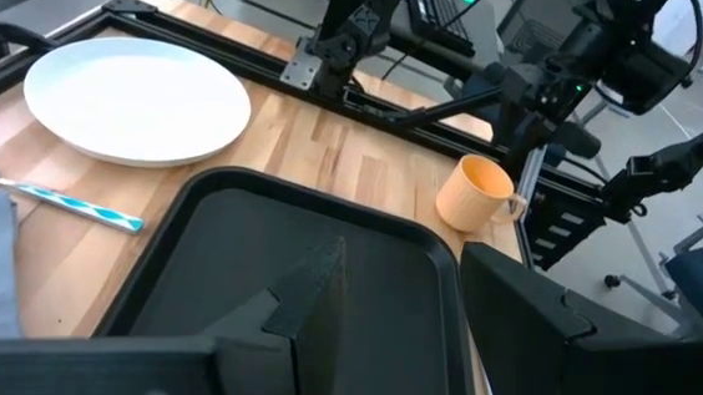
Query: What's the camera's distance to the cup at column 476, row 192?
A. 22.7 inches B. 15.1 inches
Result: A
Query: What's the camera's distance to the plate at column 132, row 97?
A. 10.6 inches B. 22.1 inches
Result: B
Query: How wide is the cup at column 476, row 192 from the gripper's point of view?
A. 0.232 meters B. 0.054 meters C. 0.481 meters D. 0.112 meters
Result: D
